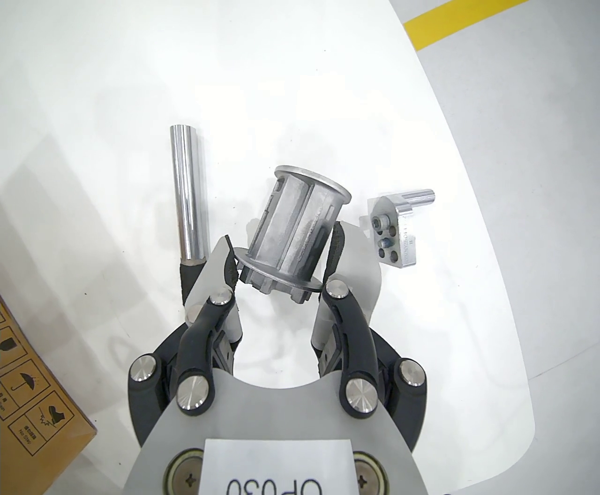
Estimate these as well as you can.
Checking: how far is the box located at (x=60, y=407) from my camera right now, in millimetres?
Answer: I'd say 192 mm.
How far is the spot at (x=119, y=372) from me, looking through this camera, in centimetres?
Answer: The spot at (x=119, y=372) sits about 19.1 cm away.
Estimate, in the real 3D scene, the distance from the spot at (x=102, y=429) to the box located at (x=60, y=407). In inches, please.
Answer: Around 1.8 in.
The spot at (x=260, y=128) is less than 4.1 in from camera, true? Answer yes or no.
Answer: no
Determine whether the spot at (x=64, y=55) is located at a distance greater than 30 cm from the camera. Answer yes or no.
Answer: no
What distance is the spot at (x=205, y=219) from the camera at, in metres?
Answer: About 0.159 m.
